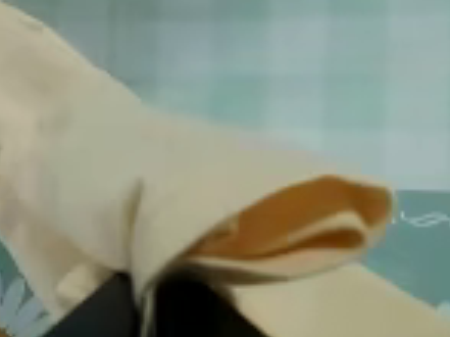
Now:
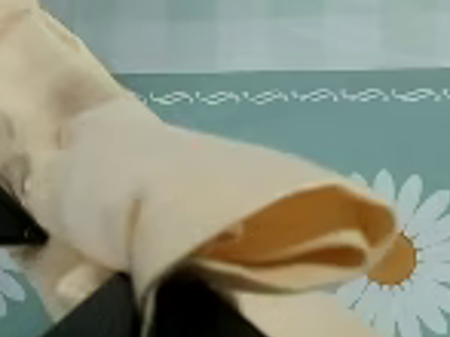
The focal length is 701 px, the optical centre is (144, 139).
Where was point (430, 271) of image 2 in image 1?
out of view
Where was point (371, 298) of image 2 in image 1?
out of view
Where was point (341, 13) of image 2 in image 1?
[403, 124]
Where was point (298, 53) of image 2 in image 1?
[353, 166]
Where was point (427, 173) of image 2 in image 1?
out of view
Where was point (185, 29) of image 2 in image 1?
[228, 133]
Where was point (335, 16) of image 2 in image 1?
[396, 127]
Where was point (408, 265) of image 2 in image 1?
out of view
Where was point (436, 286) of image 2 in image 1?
out of view
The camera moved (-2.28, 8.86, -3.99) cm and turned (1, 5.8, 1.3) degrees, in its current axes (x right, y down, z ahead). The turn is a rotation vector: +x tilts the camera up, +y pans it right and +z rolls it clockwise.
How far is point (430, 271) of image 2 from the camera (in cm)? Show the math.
Match in image 1: out of view, so can't triangulate
Depth ~ 49.4 cm
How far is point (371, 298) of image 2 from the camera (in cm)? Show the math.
Match in image 1: out of view, so can't triangulate
Depth ~ 49.7 cm
